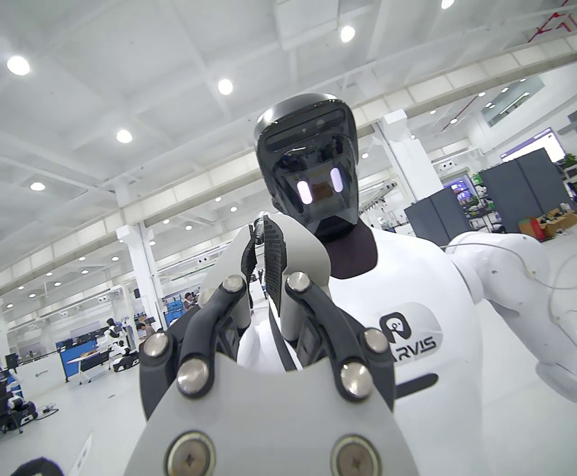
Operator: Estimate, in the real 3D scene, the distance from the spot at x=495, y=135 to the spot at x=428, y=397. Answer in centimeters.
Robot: The Euclidean distance from the spot at x=495, y=135 to the spot at x=428, y=397 measures 855 cm.
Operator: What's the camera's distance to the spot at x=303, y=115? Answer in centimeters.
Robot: The image puts the spot at x=303, y=115 at a depth of 28 cm.
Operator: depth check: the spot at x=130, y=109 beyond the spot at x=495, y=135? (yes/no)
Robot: no
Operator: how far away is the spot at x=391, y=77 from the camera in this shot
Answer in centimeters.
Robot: Measured from the camera, the spot at x=391, y=77 is 453 cm away.
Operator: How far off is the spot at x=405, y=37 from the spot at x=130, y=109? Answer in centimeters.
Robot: The vector from the spot at x=130, y=109 to the spot at x=405, y=37 has a length of 519 cm.
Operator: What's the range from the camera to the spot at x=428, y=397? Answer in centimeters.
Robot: The spot at x=428, y=397 is at a depth of 24 cm.
